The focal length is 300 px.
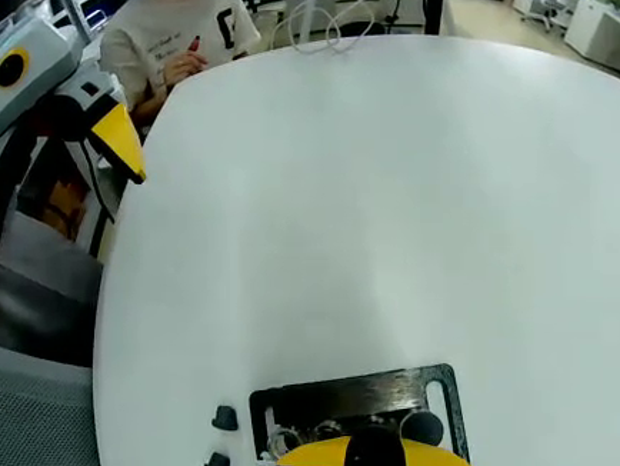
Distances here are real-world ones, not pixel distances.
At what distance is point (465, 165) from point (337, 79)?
0.207 meters

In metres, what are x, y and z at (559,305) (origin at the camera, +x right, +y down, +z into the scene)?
(0.192, 0.047, 0.172)

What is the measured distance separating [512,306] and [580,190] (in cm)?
17.3

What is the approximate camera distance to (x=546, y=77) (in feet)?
1.116

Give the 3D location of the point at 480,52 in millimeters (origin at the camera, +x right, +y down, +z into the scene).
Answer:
(255, -323, 385)

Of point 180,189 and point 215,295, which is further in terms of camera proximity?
point 180,189

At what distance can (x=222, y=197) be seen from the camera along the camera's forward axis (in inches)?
11.22

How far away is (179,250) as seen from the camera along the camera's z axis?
0.264 m

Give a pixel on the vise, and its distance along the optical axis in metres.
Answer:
[352, 393], 0.137 metres

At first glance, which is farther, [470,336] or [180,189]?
[180,189]

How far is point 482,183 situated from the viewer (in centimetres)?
24.2

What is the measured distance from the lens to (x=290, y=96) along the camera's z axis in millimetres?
358

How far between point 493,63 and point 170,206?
0.486 m

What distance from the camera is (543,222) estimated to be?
21.2cm

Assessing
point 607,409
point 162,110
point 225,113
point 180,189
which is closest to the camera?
point 607,409

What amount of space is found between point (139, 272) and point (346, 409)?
23.5 centimetres

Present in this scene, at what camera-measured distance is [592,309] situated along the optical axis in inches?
6.40

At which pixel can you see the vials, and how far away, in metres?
(287,436), 0.128 metres

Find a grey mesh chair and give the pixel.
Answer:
(39,463)

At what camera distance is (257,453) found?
161mm
